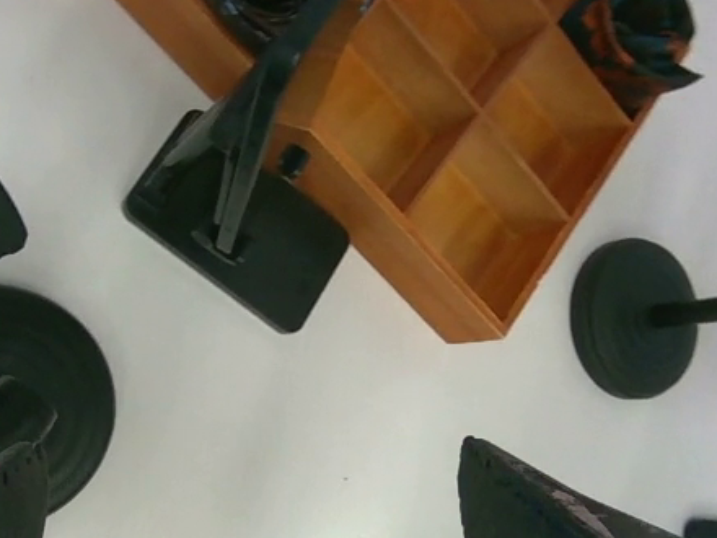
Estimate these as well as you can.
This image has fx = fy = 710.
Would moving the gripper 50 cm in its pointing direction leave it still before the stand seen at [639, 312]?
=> No.
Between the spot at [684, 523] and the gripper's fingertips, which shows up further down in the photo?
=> The spot at [684, 523].
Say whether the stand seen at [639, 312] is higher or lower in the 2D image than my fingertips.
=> Higher.
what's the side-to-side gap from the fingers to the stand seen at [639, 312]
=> 25.9 cm right.
